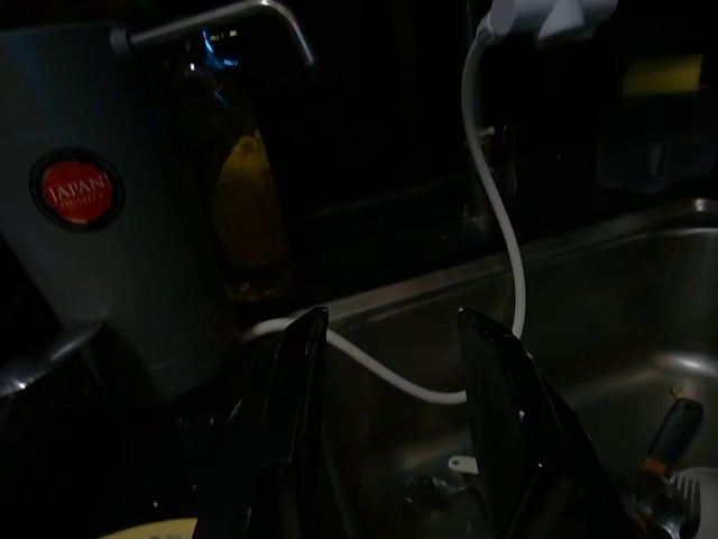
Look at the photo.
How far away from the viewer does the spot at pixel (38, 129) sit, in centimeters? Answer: 24.7 cm.
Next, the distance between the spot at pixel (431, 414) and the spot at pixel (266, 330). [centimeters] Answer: 21.7 cm.
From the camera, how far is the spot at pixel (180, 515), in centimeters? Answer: 24.2 cm.
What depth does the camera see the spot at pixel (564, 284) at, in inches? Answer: 20.1 in.
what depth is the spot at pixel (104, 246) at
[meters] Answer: 0.278 m.
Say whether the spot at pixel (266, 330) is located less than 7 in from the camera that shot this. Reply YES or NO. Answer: NO.
